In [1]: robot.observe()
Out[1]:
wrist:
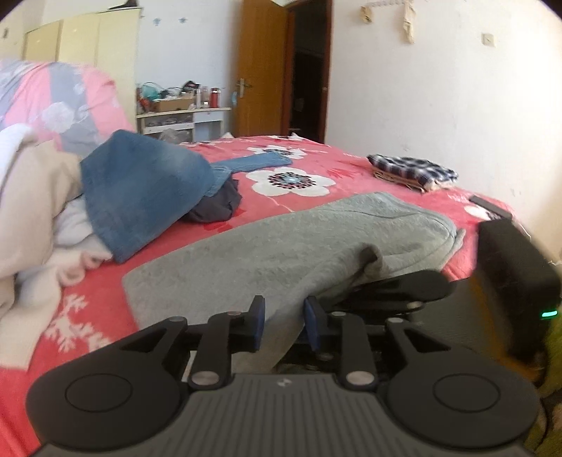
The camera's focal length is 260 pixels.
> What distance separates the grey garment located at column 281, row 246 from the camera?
340 millimeters.
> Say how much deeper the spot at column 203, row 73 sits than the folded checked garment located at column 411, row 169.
1433 millimeters.
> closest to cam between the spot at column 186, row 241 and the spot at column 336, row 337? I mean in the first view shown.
The spot at column 336, row 337.
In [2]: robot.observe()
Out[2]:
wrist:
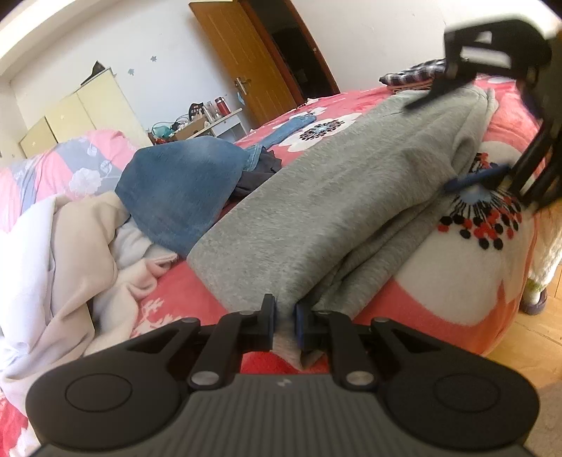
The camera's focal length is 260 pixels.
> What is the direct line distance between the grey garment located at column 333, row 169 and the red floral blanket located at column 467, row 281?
200 millimeters.
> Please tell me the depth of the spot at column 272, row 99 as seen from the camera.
2684 millimeters.
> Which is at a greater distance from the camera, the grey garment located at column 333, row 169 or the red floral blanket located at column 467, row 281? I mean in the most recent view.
The grey garment.
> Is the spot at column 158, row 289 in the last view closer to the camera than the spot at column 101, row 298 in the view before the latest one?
No.
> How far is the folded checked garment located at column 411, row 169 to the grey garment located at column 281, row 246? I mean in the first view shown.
597 millimeters.
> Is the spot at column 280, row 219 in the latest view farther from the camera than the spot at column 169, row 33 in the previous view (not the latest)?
No.
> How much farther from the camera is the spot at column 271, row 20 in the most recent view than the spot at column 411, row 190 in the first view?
1768 millimeters.
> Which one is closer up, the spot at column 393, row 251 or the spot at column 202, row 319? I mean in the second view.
The spot at column 393, row 251.
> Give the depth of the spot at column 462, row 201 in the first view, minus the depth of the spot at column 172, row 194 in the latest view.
266 millimeters.
